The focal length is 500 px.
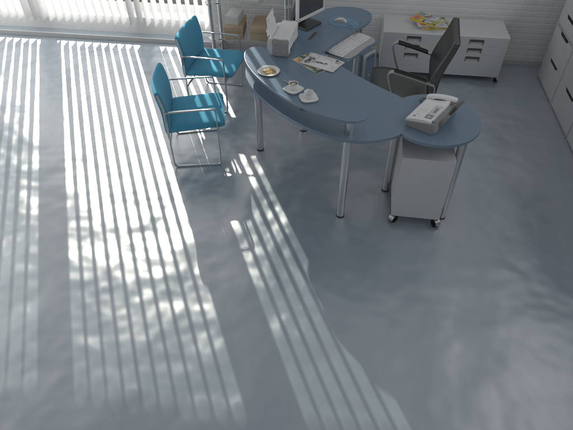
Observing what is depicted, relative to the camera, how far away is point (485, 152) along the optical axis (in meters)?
4.35

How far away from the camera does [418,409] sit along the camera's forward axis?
106 inches

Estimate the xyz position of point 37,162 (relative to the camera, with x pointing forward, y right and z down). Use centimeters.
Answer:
(426, -213, -45)

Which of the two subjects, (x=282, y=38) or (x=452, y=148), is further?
(x=282, y=38)

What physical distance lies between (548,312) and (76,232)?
328 cm

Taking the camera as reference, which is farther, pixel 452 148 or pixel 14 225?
pixel 14 225

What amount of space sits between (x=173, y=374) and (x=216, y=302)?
536 mm

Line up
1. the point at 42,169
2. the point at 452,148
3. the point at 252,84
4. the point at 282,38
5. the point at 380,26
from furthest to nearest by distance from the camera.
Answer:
the point at 380,26
the point at 42,169
the point at 282,38
the point at 252,84
the point at 452,148

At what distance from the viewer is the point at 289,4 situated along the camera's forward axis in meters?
5.00

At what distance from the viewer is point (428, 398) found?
2.74 metres

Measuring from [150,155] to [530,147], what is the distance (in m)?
3.35

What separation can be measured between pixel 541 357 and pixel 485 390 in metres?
0.44

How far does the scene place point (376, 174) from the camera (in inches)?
162

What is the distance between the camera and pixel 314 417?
2669mm

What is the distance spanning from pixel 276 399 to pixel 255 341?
39 centimetres

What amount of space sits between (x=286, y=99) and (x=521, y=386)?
2240mm

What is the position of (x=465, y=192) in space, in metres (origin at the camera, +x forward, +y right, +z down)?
(3.97, 1.44, -0.18)

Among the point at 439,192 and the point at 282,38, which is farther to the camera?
the point at 282,38

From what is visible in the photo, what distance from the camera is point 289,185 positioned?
159 inches

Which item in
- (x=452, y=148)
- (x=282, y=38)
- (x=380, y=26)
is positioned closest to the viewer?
(x=452, y=148)

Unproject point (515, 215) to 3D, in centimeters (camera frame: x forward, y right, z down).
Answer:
(377, 174, 1)

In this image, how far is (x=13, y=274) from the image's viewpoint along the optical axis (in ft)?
11.1

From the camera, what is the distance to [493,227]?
145 inches
